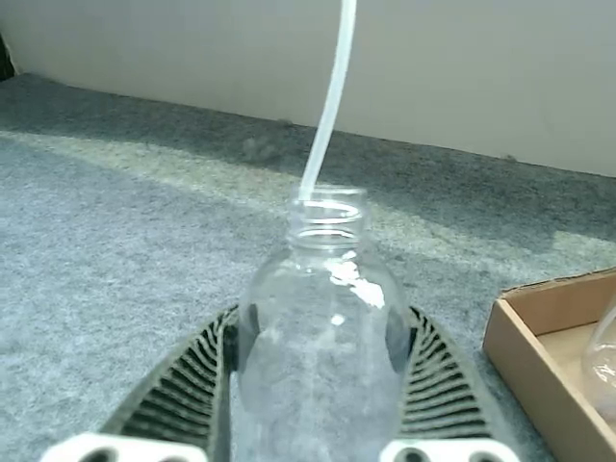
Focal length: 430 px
* **point [190, 72] distance to camera (millimeters):** 540
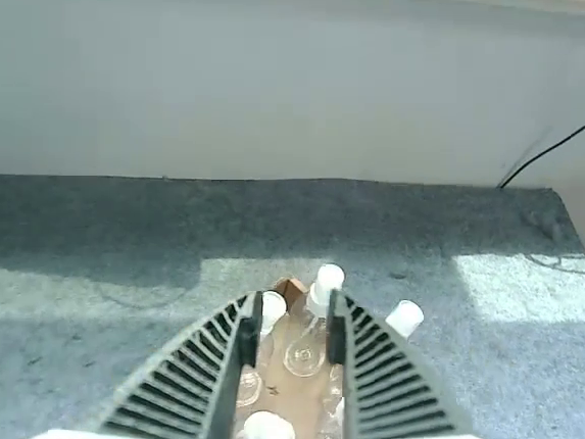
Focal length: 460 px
* **point [37, 386] distance to camera (millimeters):** 371
